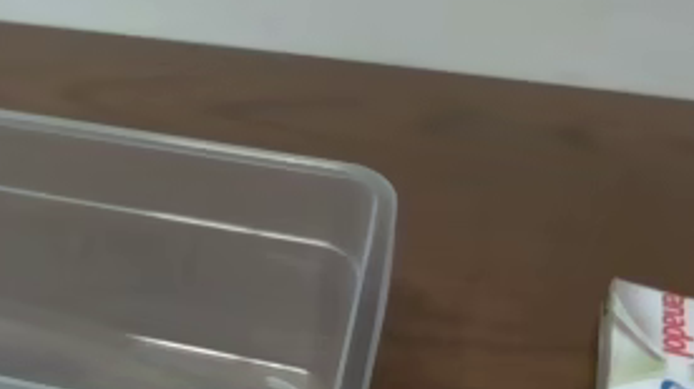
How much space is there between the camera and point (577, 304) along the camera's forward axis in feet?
1.314

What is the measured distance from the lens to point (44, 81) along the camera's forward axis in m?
0.549

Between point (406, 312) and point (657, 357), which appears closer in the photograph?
point (657, 357)

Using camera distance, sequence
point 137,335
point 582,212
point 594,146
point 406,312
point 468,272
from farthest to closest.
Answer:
1. point 594,146
2. point 582,212
3. point 468,272
4. point 406,312
5. point 137,335

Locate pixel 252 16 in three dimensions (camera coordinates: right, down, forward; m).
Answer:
(-0.073, -0.136, 0.615)

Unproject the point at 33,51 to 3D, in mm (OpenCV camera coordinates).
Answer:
(-234, -107, 588)

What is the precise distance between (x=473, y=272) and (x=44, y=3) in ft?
1.366

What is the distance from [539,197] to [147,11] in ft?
1.095

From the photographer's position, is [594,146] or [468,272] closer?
[468,272]

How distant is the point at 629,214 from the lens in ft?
1.554

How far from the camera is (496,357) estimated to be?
36.4cm

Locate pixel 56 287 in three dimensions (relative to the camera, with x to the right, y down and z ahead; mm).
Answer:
(-125, 40, 344)

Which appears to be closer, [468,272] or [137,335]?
[137,335]

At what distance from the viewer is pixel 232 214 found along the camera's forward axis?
1.013ft

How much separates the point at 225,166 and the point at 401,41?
1.125ft

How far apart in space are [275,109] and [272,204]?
0.253 m

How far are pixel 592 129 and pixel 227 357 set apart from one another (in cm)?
32.7

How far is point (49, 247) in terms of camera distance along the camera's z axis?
0.332 metres

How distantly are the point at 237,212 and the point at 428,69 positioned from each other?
34.7 centimetres

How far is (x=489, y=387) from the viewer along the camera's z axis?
0.349 meters

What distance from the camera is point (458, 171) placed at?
49.7 centimetres

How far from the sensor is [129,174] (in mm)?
308

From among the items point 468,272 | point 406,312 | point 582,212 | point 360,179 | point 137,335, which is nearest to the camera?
point 360,179
